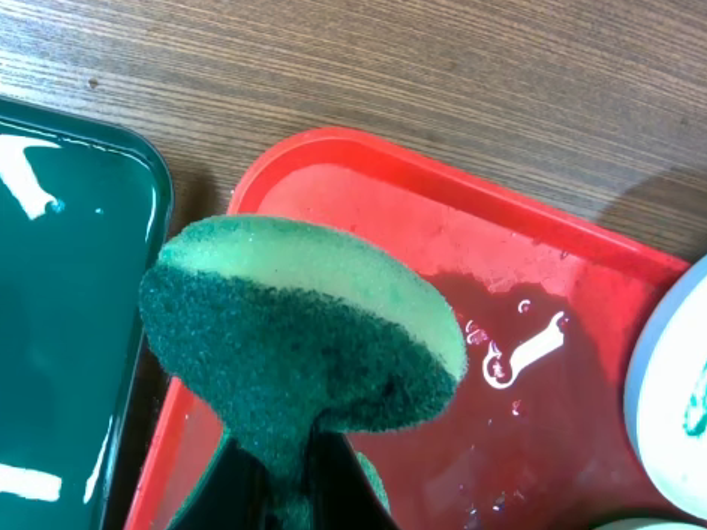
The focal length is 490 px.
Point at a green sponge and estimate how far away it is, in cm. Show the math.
Pixel: (304, 330)
Endpoints: (210, 407), (399, 262)
Span in pixels = sqrt((399 - 210)^2 + (407 - 262)^2) = 238 px
Physical span: about 3.9 cm
Depth = focal length * physical span / span in pixels = 490 * 3.9 / 238 = 8.0 cm
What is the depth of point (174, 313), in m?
0.078
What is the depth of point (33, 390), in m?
0.218
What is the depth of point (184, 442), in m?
0.233
